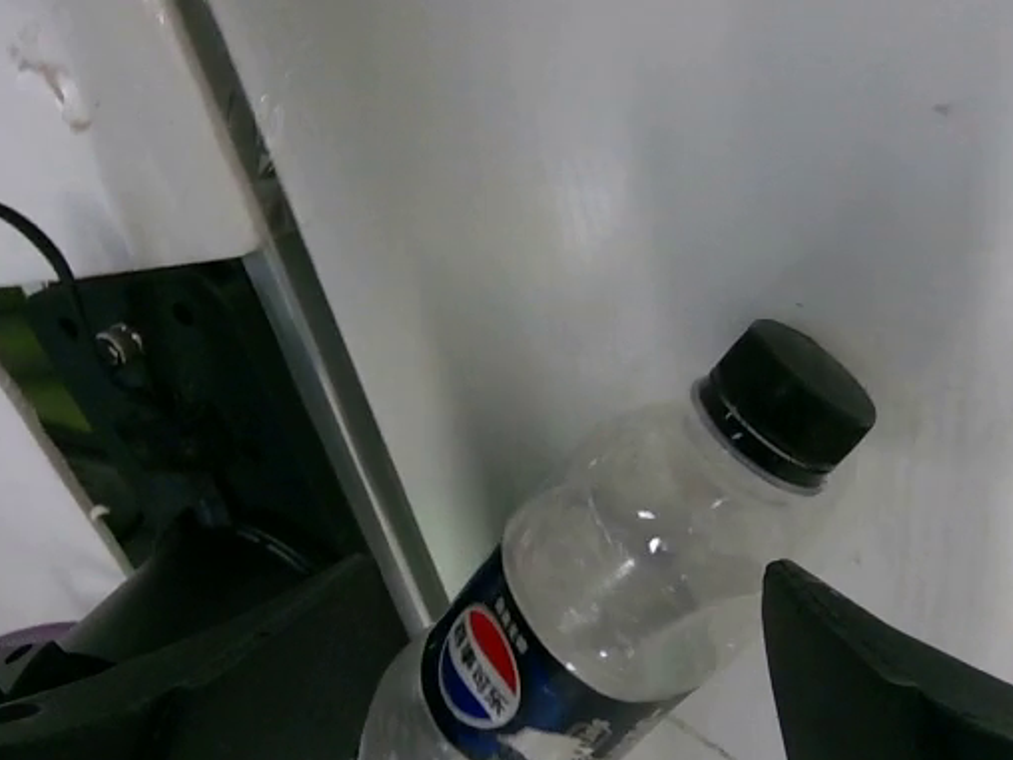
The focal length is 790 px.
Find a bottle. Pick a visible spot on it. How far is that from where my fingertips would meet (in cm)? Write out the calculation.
Where the fingertips would meet: at (567, 573), depth ≈ 14.9 cm
Bottle: at (617, 593), depth ≈ 15.0 cm
Forward = object depth − fingertip depth = 15.0 − 14.9 = 0.1 cm
Right of the fingertips ≈ 0.9 cm
Down from the fingertips ≈ 0.4 cm
Total distance = √(forward² + right² + down²) = √(0.1² + 0.9² + 0.4²) = 1.0 cm
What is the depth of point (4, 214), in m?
0.194
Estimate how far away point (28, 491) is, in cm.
27.2
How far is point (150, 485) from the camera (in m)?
0.236
